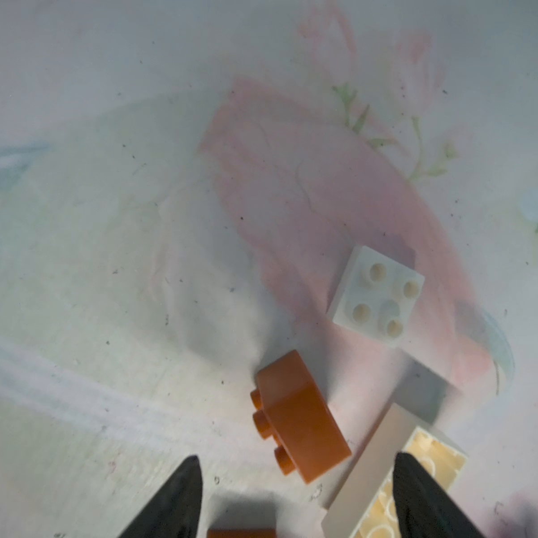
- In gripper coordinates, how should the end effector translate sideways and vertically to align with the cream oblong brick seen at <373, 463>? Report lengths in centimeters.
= 3.5 right; 3.3 down
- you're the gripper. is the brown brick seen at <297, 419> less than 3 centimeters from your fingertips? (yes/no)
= yes
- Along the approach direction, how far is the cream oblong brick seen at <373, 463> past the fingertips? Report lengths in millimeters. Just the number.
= 25
